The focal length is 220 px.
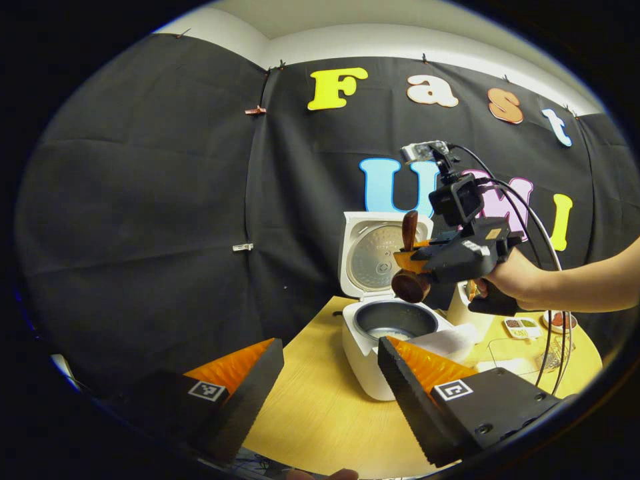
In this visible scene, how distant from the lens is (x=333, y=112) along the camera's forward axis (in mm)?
779

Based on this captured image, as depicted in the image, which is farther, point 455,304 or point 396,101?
point 396,101

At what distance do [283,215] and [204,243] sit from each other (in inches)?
14.56

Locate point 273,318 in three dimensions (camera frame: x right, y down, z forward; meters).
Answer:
(-0.246, 0.456, 1.015)

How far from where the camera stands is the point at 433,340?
305 millimetres

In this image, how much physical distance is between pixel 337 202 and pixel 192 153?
0.617 metres

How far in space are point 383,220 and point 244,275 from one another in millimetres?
739

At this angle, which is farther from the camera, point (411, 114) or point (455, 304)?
point (411, 114)

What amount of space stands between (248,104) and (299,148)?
39.1 cm

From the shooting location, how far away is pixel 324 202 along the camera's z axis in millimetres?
861

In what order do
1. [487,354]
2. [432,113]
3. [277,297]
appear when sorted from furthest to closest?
[277,297] → [432,113] → [487,354]

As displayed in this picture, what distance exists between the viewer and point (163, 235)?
57.7 cm

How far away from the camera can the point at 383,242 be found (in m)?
0.495

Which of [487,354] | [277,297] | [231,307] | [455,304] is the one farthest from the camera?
[277,297]

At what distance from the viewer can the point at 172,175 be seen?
1.868ft

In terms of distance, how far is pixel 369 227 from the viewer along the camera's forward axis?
465 millimetres

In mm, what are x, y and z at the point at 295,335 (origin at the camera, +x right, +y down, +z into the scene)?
(-139, 577, 1036)

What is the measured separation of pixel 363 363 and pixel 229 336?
2.482 feet

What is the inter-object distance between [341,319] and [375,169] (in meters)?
0.653

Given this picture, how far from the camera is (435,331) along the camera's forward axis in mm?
384

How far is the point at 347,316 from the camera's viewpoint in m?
0.484

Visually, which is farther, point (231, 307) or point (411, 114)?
point (231, 307)

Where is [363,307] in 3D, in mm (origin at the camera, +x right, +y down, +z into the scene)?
(109, 194, 513)
